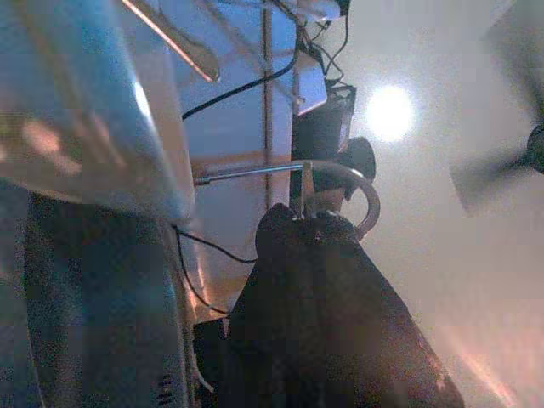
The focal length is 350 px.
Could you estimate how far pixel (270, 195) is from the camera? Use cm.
~63.6 cm

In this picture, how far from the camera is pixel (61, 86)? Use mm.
~72 mm

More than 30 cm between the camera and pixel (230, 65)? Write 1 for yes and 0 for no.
1

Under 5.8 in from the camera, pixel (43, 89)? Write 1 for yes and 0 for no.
1

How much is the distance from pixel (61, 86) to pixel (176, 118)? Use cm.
~2.8 cm

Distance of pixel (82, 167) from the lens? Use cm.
~7.6 cm

